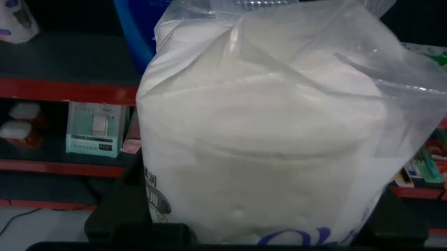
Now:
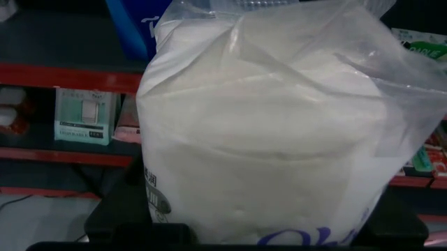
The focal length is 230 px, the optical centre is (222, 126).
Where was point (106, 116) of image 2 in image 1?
[116, 129]
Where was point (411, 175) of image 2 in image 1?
[420, 186]
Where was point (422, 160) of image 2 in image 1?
[430, 170]
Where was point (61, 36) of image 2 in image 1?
[77, 54]
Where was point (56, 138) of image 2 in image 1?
[67, 151]
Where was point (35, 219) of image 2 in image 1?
[43, 232]
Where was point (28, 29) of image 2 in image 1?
[48, 48]
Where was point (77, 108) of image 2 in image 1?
[88, 121]
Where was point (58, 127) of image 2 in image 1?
[69, 141]
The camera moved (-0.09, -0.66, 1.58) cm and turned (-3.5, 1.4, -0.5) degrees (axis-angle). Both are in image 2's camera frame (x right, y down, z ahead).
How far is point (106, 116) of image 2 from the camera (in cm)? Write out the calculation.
Same point in image 1: (116, 129)
Lens distortion: small
Corrected for the turn = (116, 129) rotated by (3.5, -1.4, 0.5) degrees = (109, 114)
Parallax in x = 109 - 106 = 3 px, too small to triangulate
Depth by eye ≈ 75.8 cm
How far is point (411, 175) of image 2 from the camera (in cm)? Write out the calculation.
Same point in image 1: (420, 186)
Lens distortion: small
Corrected for the turn = (420, 186) rotated by (3.5, -1.4, 0.5) degrees = (407, 172)
Parallax in x = 407 - 411 = -4 px, too small to triangulate
Depth by eye ≈ 82.2 cm
